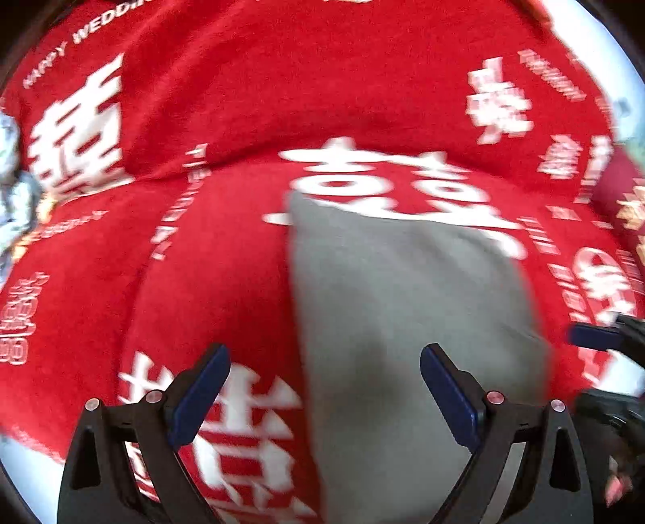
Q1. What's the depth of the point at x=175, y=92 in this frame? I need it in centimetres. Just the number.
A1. 26.8

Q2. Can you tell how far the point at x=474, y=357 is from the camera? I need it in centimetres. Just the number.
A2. 15.5

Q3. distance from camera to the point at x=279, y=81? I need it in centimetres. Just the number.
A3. 29.3

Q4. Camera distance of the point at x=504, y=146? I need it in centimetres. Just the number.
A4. 39.3

